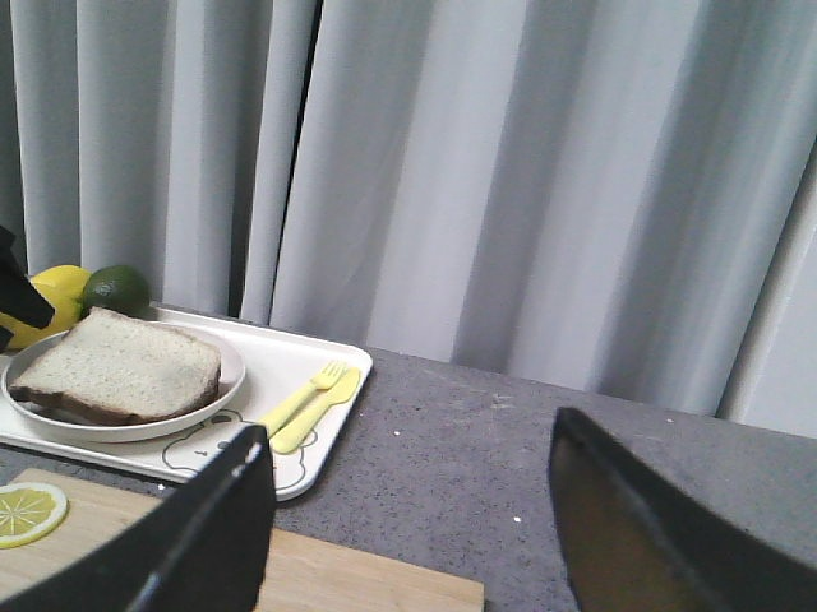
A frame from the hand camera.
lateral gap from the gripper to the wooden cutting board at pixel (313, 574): Left: 6.1 cm
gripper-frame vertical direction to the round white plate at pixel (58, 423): Down
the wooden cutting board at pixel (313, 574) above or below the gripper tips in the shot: Below
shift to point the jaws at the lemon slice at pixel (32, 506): Left: 24.2 cm; down: 20.0 cm
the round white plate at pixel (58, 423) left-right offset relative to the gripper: Left: 26.2 cm
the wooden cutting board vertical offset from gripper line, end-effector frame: Down: 22.8 cm
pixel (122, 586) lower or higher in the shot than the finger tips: Lower
